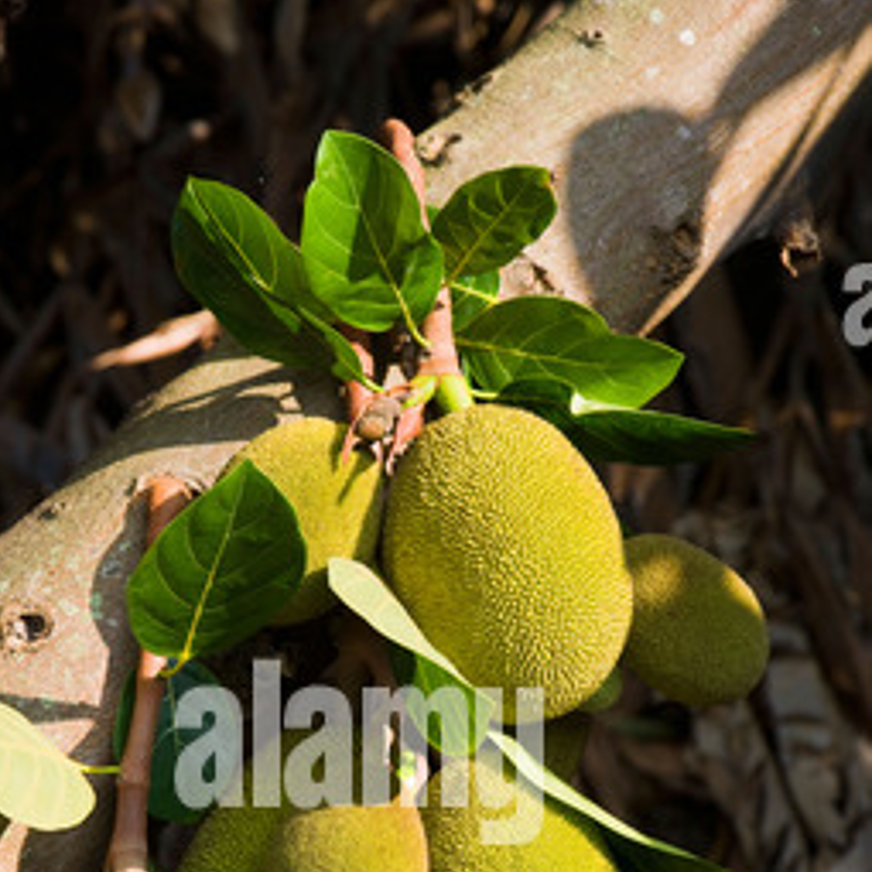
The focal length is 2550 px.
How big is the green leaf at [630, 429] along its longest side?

19 cm

